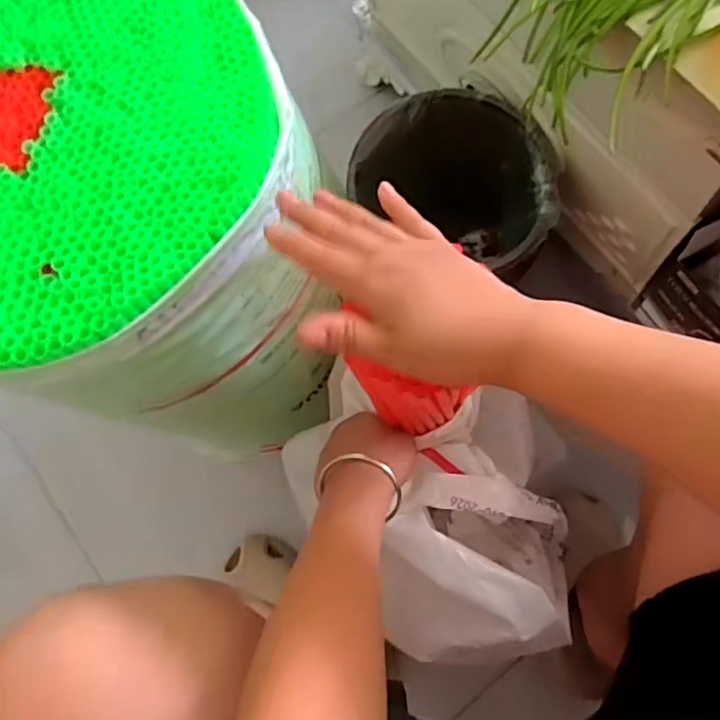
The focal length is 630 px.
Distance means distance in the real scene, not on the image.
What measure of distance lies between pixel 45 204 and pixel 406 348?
26.1 cm

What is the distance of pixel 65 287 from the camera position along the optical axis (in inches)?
16.36

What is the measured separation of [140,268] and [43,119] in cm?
13.6

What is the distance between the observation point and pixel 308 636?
0.355 m

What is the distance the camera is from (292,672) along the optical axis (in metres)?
0.339

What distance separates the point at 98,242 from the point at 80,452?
0.593 metres

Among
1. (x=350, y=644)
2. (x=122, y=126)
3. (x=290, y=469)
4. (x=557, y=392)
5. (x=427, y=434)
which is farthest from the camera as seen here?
(x=290, y=469)

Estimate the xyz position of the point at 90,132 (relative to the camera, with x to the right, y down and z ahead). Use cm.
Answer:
(-17.1, -14.9, 44.9)

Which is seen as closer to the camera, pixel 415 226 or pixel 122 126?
pixel 415 226

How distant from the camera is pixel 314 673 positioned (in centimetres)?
34.0

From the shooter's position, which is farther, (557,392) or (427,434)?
(427,434)

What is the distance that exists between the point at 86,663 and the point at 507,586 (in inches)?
11.41

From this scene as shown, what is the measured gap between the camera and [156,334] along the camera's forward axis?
1.442ft

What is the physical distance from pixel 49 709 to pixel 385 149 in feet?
1.957

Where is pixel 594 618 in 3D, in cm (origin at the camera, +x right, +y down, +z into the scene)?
(26.8, 29.3, 66.8)

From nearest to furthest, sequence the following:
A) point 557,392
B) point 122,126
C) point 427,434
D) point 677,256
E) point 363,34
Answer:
point 557,392 < point 122,126 < point 427,434 < point 677,256 < point 363,34

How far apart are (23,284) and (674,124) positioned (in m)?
0.493

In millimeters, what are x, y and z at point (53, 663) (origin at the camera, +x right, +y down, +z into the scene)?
(-171, 175, 388)

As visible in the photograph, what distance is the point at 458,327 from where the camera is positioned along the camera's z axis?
0.317 meters

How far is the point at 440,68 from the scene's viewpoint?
2.712 ft

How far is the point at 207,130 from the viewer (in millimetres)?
438

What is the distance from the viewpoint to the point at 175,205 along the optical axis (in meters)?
0.422

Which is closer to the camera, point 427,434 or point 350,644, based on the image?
point 350,644
